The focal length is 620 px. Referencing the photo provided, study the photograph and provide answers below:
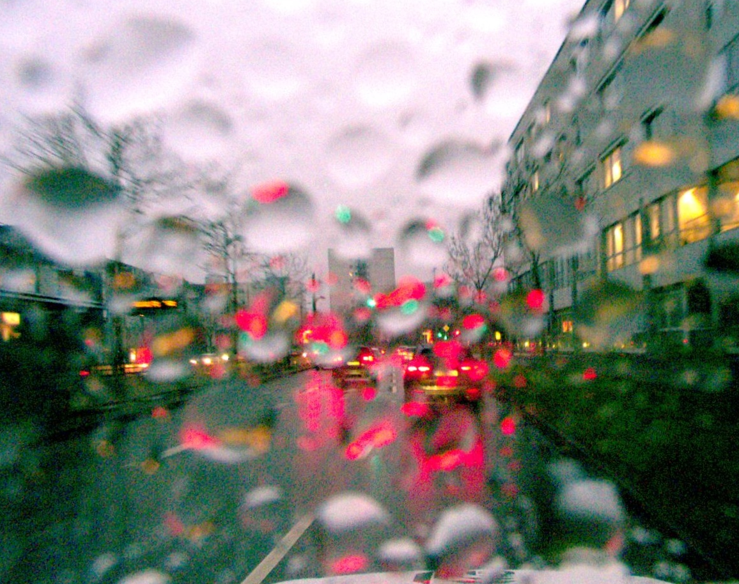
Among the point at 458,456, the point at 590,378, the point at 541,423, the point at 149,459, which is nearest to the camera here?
the point at 149,459

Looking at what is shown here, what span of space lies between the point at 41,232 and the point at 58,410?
17.8 feet

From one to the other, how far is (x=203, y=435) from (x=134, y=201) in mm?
9142

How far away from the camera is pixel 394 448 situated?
1310 centimetres

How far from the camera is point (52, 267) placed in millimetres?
86498

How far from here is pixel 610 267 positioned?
30555 millimetres

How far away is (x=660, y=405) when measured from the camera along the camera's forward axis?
9.57m

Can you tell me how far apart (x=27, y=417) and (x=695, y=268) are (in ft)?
66.5

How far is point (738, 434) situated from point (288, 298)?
3900cm

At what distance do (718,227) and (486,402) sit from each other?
40.4 feet

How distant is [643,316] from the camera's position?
26.4 meters

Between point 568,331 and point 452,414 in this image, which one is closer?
point 452,414

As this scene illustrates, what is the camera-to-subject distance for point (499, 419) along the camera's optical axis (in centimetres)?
1280

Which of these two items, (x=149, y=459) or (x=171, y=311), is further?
(x=171, y=311)

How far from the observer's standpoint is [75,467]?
8.61 metres

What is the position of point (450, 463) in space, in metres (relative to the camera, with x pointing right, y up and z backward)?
(1.78, -3.60, -12.86)

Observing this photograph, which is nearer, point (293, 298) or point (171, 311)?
point (171, 311)

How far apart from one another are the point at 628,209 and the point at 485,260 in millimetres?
7085

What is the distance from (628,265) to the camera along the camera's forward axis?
27.5 metres

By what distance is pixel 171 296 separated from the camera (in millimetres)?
22118

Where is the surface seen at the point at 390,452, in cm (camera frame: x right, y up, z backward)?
(51, -339, -1311)

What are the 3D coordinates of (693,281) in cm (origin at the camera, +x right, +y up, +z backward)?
(1240, 40, -2211)

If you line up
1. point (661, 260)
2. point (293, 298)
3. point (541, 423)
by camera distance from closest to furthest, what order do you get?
point (541, 423)
point (661, 260)
point (293, 298)
